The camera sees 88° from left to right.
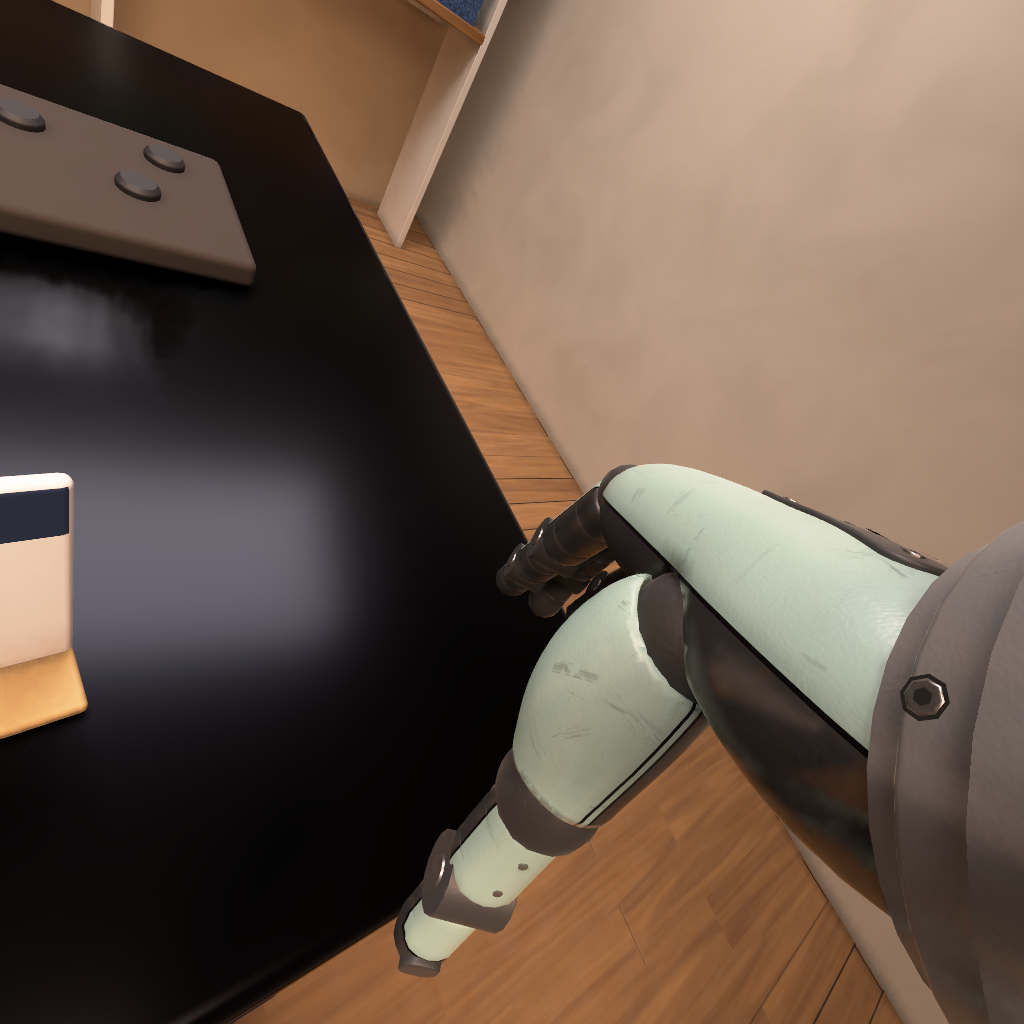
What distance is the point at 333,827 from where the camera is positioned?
296mm

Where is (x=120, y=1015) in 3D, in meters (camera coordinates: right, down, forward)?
(-0.160, 0.206, 0.217)

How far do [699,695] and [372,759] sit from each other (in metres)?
0.305

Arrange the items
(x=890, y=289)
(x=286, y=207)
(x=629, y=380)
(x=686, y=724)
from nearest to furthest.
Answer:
(x=686, y=724)
(x=286, y=207)
(x=890, y=289)
(x=629, y=380)

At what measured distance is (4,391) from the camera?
0.344 m

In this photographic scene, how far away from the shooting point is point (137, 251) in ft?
1.524

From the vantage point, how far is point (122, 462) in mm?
358

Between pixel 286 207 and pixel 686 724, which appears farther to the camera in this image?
pixel 286 207

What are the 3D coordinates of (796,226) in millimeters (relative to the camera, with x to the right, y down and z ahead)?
(799, -802, 1486)

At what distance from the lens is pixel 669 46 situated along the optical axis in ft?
5.719

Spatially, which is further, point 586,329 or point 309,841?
point 586,329

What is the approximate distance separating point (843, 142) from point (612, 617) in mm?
1846

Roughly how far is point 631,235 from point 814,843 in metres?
2.130

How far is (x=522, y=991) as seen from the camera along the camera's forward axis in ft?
3.211

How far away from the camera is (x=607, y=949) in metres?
1.104

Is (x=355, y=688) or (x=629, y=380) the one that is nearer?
(x=355, y=688)

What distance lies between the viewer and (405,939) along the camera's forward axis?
0.124 meters

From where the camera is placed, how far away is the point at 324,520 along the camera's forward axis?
1.367 ft

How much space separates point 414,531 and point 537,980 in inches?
40.74

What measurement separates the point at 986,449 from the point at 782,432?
1.487 feet

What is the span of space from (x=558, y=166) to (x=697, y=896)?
2485 millimetres

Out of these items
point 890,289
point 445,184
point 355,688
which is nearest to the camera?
point 355,688

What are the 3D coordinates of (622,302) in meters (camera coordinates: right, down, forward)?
(0.403, -0.764, 1.929)
